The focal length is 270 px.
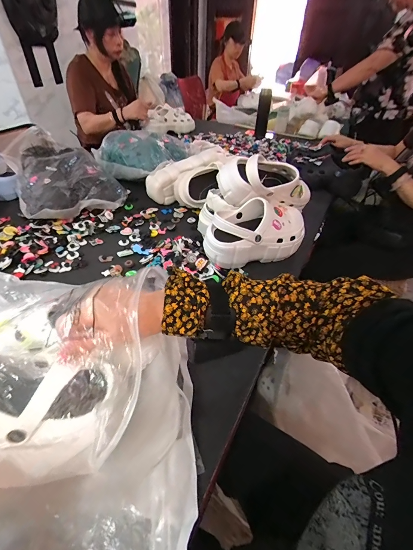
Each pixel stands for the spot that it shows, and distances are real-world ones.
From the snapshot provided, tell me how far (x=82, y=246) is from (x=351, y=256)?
3.314 ft

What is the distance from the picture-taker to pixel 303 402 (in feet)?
2.510

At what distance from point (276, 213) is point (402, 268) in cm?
79.8

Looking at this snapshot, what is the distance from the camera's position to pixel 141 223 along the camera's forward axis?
2.404ft

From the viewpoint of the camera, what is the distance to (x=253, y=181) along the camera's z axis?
0.553 metres

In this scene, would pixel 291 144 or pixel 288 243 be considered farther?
pixel 291 144

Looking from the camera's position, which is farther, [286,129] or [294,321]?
[286,129]

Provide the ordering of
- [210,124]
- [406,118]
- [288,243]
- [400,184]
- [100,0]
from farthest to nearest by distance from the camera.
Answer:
[406,118], [210,124], [100,0], [400,184], [288,243]

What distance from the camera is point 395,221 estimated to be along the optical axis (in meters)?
0.972

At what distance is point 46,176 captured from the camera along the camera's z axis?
704 millimetres

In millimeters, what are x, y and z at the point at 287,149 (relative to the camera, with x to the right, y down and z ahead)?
(391, -610, 1307)

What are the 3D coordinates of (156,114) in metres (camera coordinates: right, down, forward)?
(-0.265, -0.852, 1.433)

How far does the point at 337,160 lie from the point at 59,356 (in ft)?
3.438

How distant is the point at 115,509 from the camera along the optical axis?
10.50 inches

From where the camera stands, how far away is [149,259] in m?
0.595

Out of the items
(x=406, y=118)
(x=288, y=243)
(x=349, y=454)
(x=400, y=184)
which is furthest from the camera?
(x=406, y=118)

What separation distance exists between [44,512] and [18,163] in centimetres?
86.0

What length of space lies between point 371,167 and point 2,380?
106.7 centimetres

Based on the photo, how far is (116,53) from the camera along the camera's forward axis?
1449 mm

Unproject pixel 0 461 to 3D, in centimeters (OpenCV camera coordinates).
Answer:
(-19.8, 17.9, 25.9)

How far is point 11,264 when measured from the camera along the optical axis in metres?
0.576

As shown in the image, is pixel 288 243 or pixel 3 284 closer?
pixel 3 284

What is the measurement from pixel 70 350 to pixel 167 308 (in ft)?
0.335
